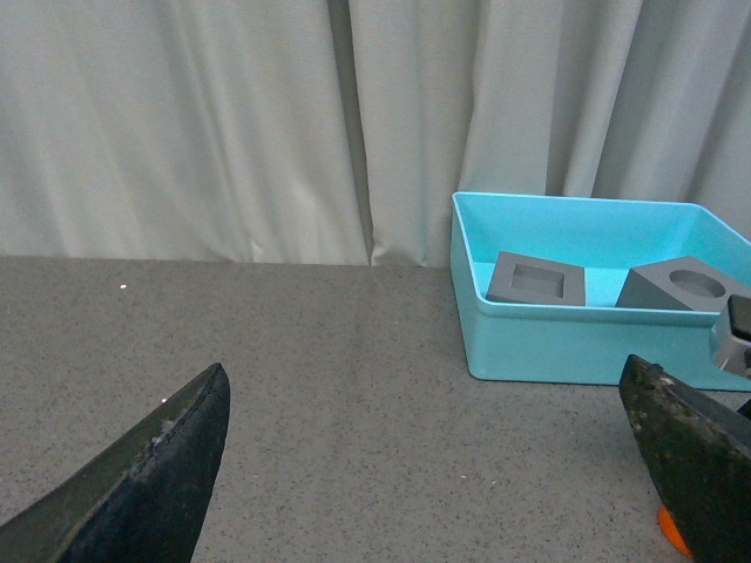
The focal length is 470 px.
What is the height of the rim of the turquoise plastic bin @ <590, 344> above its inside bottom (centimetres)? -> 10
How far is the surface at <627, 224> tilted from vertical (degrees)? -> 3
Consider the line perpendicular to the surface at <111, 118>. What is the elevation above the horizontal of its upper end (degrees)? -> 1
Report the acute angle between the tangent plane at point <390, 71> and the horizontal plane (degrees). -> 88
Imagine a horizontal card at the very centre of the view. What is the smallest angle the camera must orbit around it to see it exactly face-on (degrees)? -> 57
